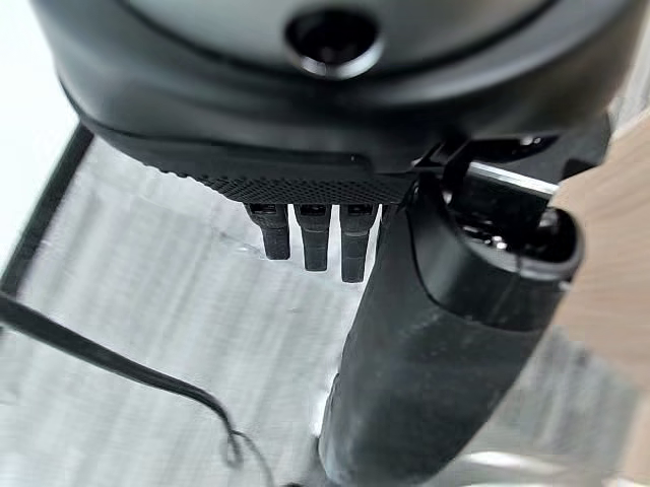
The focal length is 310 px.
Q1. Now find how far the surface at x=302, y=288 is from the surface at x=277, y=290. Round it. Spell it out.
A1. Five centimetres

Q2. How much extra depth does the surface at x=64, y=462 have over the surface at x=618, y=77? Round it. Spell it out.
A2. Fifty-one centimetres

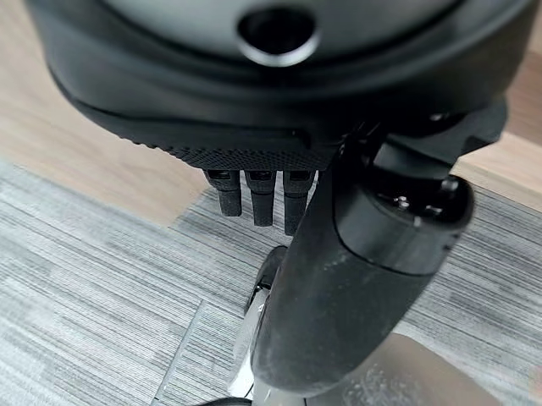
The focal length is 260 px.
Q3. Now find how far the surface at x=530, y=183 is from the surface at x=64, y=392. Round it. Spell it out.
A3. One hundred six centimetres

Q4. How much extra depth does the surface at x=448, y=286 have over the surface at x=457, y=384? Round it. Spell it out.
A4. Forty-two centimetres

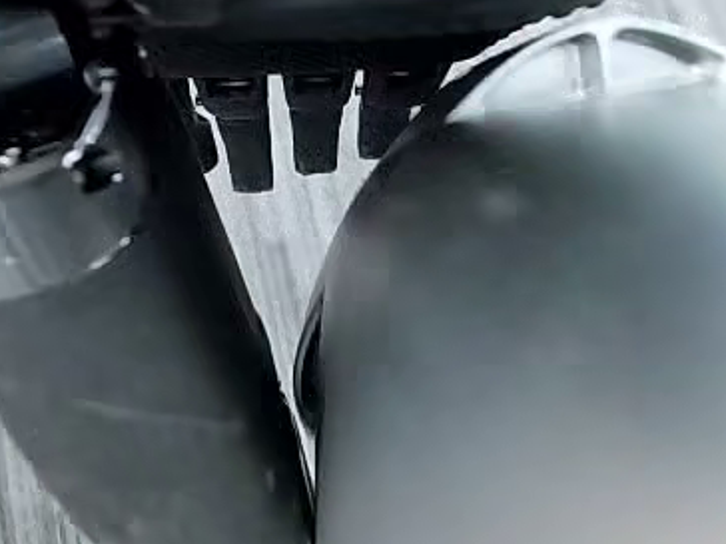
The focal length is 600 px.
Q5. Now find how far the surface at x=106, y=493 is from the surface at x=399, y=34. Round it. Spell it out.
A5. Seven centimetres

